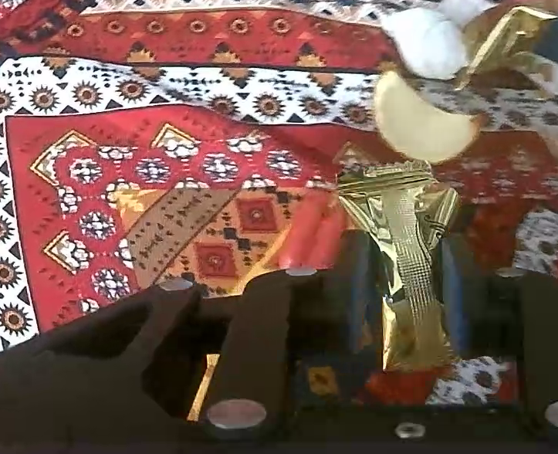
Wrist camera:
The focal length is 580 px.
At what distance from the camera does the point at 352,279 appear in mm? Roughly 112 mm.
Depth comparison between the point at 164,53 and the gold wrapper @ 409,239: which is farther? The point at 164,53.
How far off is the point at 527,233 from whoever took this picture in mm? Roughly 269 mm.
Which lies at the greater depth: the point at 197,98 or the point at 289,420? The point at 197,98.
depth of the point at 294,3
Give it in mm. Roughly 310 mm.
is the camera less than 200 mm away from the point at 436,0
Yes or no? No.
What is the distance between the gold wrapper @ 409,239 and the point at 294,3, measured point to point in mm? Roughly 209 mm.
